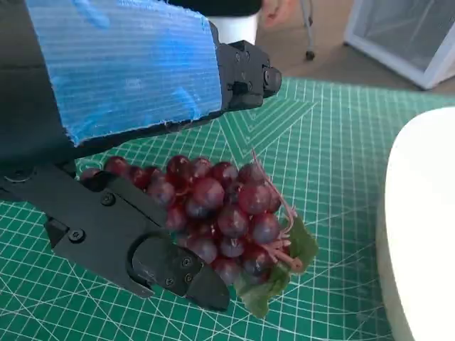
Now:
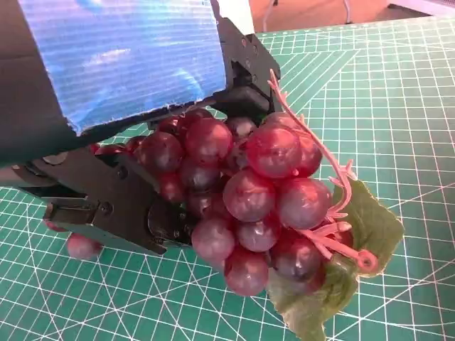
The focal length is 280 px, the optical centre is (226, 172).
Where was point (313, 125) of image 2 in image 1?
[280, 156]
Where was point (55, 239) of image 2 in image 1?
hidden
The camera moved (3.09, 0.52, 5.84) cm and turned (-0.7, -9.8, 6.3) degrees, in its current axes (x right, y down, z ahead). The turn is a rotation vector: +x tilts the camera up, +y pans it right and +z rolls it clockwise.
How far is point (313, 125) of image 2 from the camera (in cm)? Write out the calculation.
Same point in image 1: (280, 156)
Lens distortion: small
Corrected for the turn = (280, 156) rotated by (0.7, 9.8, -6.3) degrees = (329, 143)
Disparity in y = 143 - 125 = 18 px
Pixels from centre = 143 - 172 = -29 px
Depth = (focal length * move down - pixels from centre * move ahead) / disparity = (280 * 0.52 - (-29) * 5.84) / 18 = (145.6 - (-169.36)) / 18 = 314.96 / 18 = 17.5 cm
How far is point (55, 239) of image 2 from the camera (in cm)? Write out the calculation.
Same point in image 1: hidden, so can't triangulate
Estimated depth ≈ 16.2 cm
